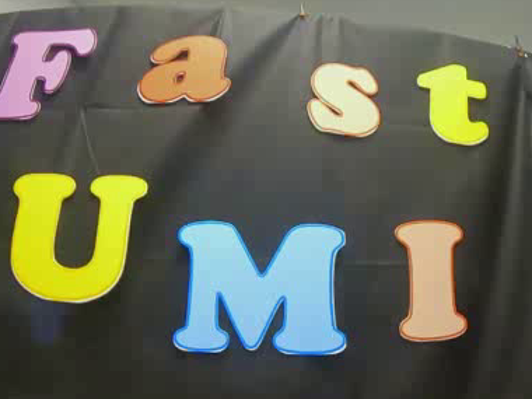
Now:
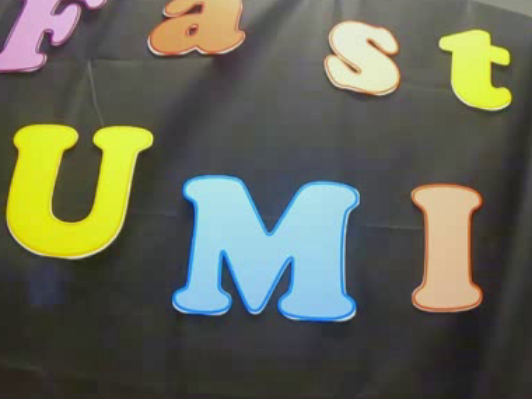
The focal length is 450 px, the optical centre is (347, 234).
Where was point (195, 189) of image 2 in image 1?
[189, 235]
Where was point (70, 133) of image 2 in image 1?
[68, 182]
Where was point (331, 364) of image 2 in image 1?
[324, 394]
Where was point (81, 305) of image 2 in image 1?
[86, 345]
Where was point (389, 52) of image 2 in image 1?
[370, 93]
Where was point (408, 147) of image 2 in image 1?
[390, 186]
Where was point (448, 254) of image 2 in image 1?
[433, 286]
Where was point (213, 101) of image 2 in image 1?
[203, 148]
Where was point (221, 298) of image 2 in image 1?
[219, 336]
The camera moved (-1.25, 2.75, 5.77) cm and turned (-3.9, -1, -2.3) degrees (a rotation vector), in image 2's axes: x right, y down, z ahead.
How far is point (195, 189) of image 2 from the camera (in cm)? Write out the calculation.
Same point in image 1: (189, 235)
Lens distortion: too large to triangulate
Estimated depth ≈ 92.1 cm
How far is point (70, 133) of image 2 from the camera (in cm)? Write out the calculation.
Same point in image 1: (68, 182)
Lens distortion: too large to triangulate
Estimated depth ≈ 87.0 cm
